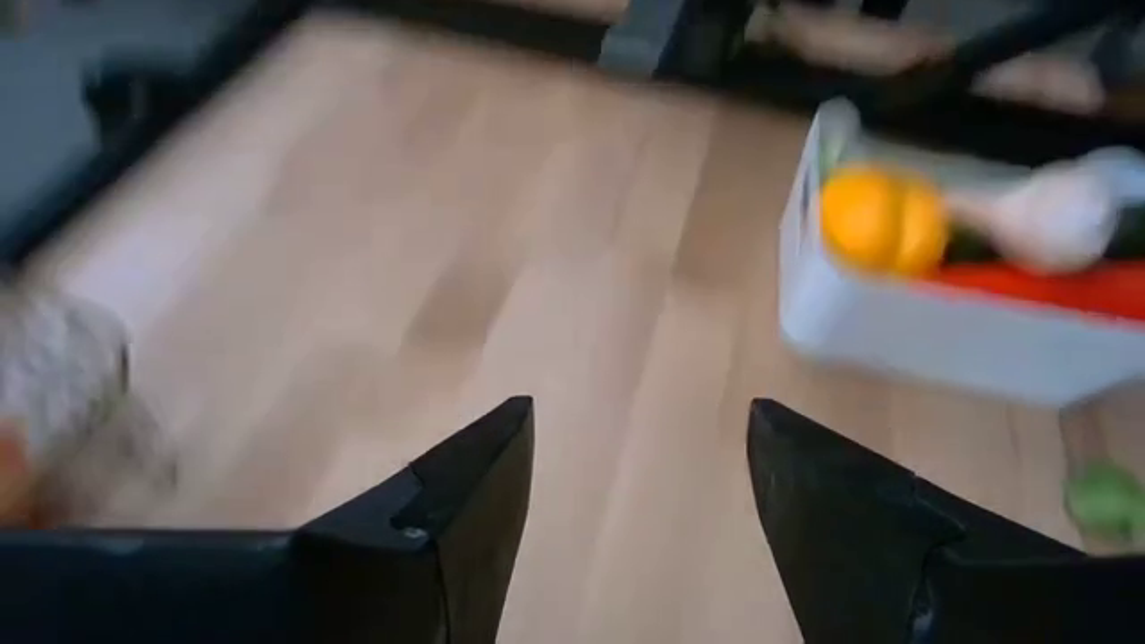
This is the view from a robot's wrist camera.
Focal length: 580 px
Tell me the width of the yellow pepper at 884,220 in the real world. 0.059 m
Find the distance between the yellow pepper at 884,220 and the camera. 0.287 m
